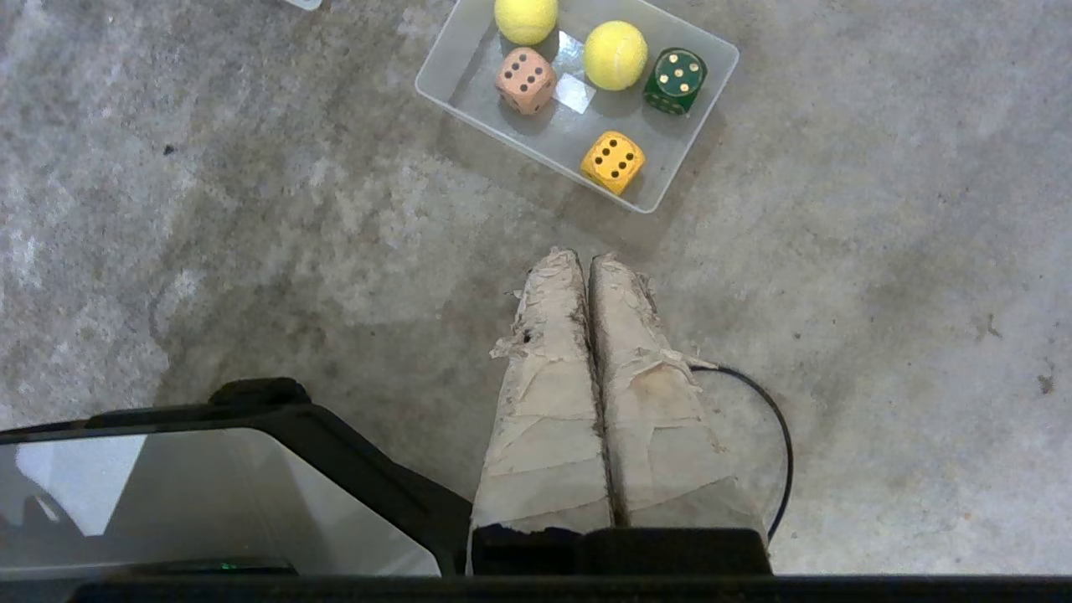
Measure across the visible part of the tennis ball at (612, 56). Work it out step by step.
Physical size: about 6.3 cm
Opposite edges: (584, 56), (646, 56)
Apparent size = 646 - 584 = 62 px
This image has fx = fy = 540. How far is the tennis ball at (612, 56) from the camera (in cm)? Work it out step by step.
Depth = focal length * physical size / apparent size = 540 * 6.3 / 62 = 54.9 cm
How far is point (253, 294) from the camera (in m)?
0.624
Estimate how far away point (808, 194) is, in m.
0.579
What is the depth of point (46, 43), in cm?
63.7
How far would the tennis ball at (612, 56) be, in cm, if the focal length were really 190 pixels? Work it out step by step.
Depth = focal length * physical size / apparent size = 190 * 6.3 / 62 = 19.3 cm
